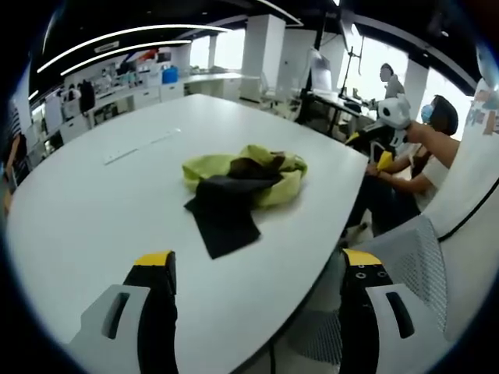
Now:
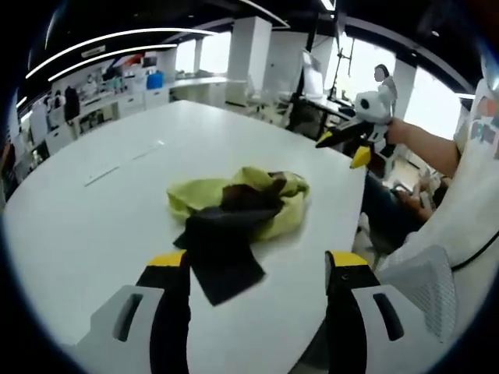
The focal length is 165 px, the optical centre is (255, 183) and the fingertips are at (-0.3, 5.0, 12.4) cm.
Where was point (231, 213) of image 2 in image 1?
[234, 179]
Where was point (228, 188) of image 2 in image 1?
[234, 161]
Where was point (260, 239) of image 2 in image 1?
[259, 206]
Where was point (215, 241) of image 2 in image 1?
[220, 204]
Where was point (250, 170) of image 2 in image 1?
[255, 147]
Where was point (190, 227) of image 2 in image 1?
[199, 191]
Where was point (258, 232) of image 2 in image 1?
[257, 199]
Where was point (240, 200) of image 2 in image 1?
[245, 173]
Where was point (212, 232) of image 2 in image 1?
[218, 195]
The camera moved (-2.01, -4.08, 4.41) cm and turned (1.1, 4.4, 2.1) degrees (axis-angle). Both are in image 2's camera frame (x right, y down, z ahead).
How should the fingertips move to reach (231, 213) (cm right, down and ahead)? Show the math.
Same point in image 1: (234, 179)
Lens distortion: small
Without the rotation = (234, 179) rotated by (-1.1, -4.4, -2.1) degrees = (221, 183)
Disparity in y = 183 − 213 = -30 px
Pixels from centre = 183 − 183 = 0 px
Depth = (focal length × move down − pixels from centre × move ahead) / disparity = (165 × (-4.08) − 0 × 4.41) / (-30) = (-673.2 − 0) / (-30) = -673.2 / (-30) = 22.4 cm
Right of the camera ≈ -3.4 cm
Down from the camera ≈ 4.2 cm
Offset = (right, down, depth) − fingertips = (-3.4, 4.2, 22.4) − (-0.3, 5.0, 12.4) = (-3.1, -0.8, 10.0) cm
Between the fingers? no
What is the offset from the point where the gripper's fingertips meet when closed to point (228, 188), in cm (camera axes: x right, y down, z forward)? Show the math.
Same point in image 1: (234, 161)
Lens distortion: small
Without the rotation = (234, 161) rotated by (-1.1, -4.4, -2.1) degrees = (220, 165)
Disparity in y = 165 − 188 = -23 px
Pixels from centre = 165 − 183 = -18 px
Depth = (focal length × move down − pixels from centre × move ahead) / disparity = (165 × (-4.08) − (-18) × 4.41) / (-23) = (-673.2 − (-79.38)) / (-23) = -593.82 / (-23) = 25.8 cm
Right of the camera ≈ -4.4 cm
Down from the camera ≈ 0.9 cm
Offset = (right, down, depth) − fingertips = (-4.4, 0.9, 25.8) − (-0.3, 5.0, 12.4) = (-4.1, -4.1, 13.4) cm
Between the fingers? no
